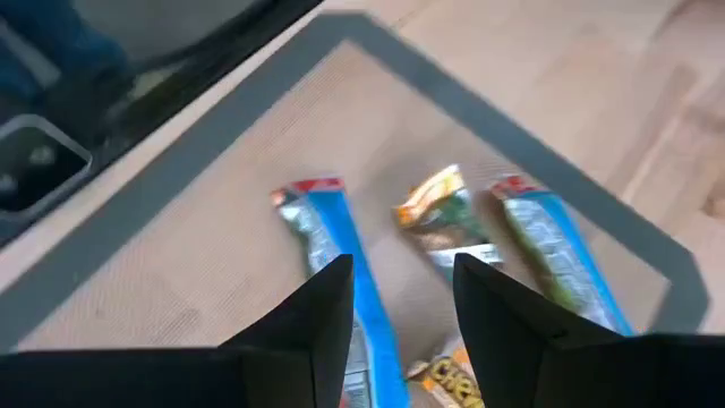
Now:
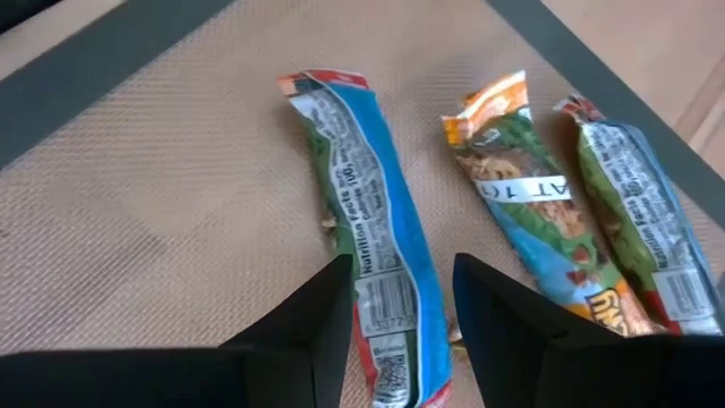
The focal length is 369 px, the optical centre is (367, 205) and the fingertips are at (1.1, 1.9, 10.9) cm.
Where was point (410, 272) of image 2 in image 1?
[364, 328]
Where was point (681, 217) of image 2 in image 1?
[590, 269]
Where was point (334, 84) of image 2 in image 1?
[311, 191]
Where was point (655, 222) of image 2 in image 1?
[572, 274]
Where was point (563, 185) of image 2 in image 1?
[491, 250]
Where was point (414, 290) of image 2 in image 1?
[368, 341]
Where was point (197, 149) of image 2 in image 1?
[217, 250]
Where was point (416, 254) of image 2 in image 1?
[369, 315]
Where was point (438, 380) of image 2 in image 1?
[392, 407]
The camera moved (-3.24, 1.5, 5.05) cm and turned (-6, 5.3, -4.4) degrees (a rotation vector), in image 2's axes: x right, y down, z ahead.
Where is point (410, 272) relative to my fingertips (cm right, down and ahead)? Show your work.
Same point in image 1: (364, 328)
Lens distortion: small
With the camera's turn undone = (364, 328) rotated by (6, -5.3, 4.4) degrees = (323, 285)
Parallax in x = 323 − 410 = -87 px
Pixels from centre = 323 − 367 = -44 px
Depth = (focal length × move right − pixels from centre × move ahead) ÷ parallax = (369 × (-3.24) − (-44) × 5.05) ÷ (-87) = (-1195.56 − (-222.2)) ÷ (-87) = -973.36 ÷ (-87) = 11.2 cm
Right of the camera = (x − centre x) × depth ÷ focal length = (410 − 367) × 11.2 ÷ 369 = 1.3 cm
Down from the camera = (y − centre y) × depth ÷ focal length = (272 − 205) × 11.2 ÷ 369 = 2.0 cm
From the fingertips = (right, down, depth) − fingertips = (1.3, 2.0, 11.2) − (1.1, 1.9, 10.9) = (0.2, 0.1, 0.3) cm
Between the fingers? yes
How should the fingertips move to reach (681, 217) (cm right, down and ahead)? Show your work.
Same point in image 1: (590, 269)
Lens distortion: small
With the camera's turn undone = (590, 269) rotated by (6, -5.3, 4.4) degrees = (539, 242)
Parallax in x = 539 − 681 = -142 px
Pixels from centre = 539 − 367 = 172 px
Depth = (focal length × move right − pixels from centre × move ahead) ÷ parallax = (369 × (-3.24) − 172 × 5.05) ÷ (-142) = (-1195.56 − 868.6) ÷ (-142) = -2064.16 ÷ (-142) = 14.5 cm
Right of the camera ≈ 12.5 cm
Down from the camera ≈ 0.5 cm
From the fingertips = (right, down, depth) − fingertips = (12.5, 0.5, 14.5) − (1.1, 1.9, 10.9) = (11.4, -1.4, 3.6) cm
Between the fingers? no
